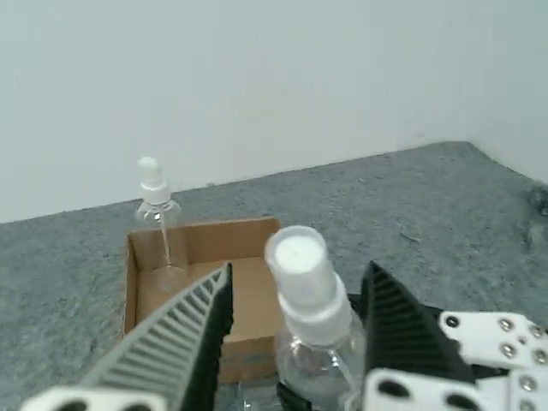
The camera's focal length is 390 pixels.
depth to the surface at (490, 52) = 656 millimetres
camera-to-surface at (228, 249) distance = 477 millimetres
range to the surface at (406, 41) = 590 millimetres
